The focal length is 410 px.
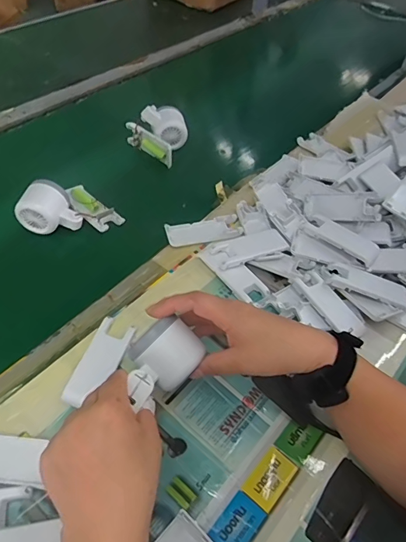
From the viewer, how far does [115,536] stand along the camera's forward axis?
24.9 centimetres

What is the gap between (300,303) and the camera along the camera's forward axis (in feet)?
1.614

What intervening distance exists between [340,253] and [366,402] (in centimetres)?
22.9

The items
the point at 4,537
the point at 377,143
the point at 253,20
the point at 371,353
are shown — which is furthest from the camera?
the point at 253,20

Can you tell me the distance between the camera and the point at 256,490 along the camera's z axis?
0.381 meters

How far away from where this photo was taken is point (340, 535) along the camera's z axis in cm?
36.3

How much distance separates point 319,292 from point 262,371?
0.184 m

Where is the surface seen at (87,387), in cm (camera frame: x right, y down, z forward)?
(-11.7, 11.9, 41.9)

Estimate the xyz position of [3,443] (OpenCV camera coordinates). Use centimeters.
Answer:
(-18.3, 15.8, 37.6)

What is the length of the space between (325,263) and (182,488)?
316mm

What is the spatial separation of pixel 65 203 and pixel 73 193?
0.141ft

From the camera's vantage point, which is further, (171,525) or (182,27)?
(182,27)

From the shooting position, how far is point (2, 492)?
35.2cm

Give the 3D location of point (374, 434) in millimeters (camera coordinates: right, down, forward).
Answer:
(150, 143, 360)

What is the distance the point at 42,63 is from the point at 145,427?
0.831 m

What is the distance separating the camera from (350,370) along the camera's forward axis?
357 mm

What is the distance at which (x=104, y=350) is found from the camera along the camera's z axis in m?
0.443

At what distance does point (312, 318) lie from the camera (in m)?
0.485

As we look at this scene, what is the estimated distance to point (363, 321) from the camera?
1.617ft

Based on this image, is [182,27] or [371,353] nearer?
[371,353]

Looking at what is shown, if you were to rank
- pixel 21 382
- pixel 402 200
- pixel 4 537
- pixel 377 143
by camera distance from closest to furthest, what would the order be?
pixel 4 537 → pixel 21 382 → pixel 402 200 → pixel 377 143

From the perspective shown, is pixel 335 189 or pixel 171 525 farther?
pixel 335 189

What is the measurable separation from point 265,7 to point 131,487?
1.233 meters
